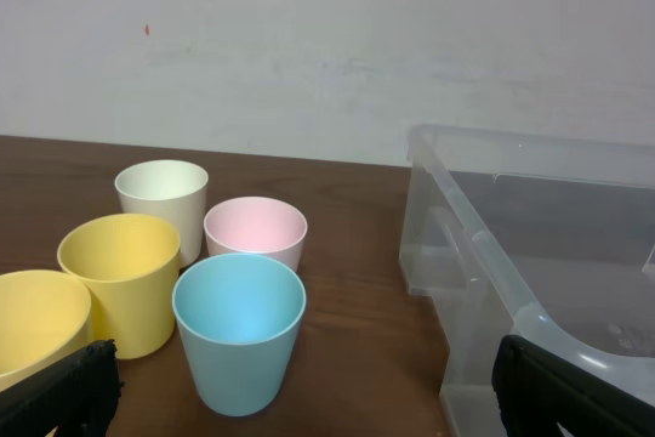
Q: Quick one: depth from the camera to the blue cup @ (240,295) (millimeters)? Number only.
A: 278
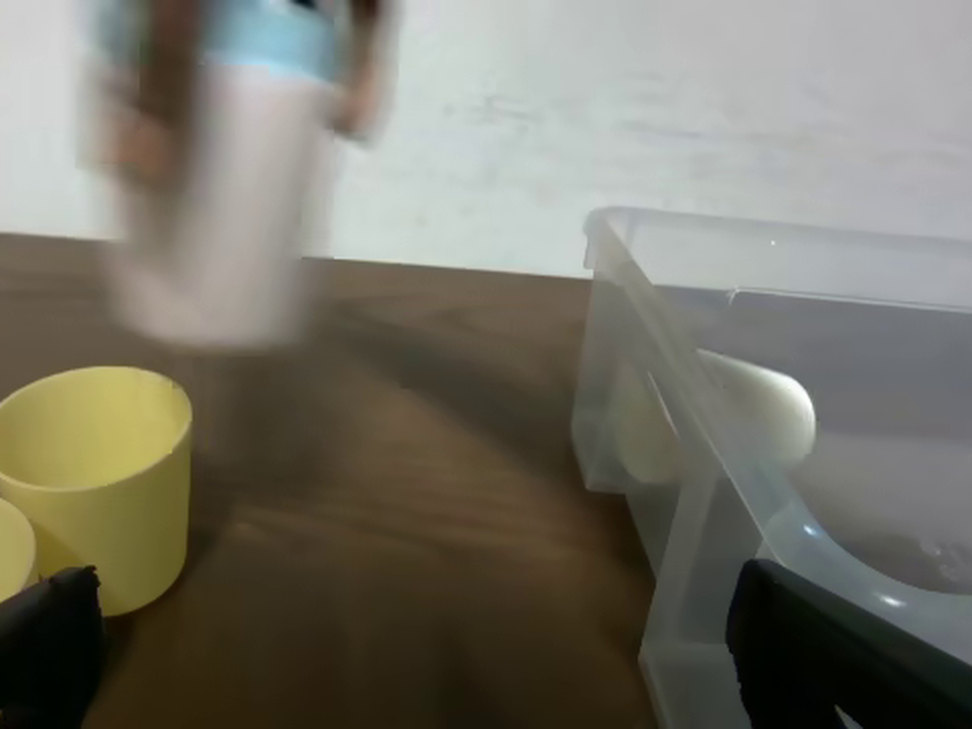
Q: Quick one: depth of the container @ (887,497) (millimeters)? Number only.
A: 374
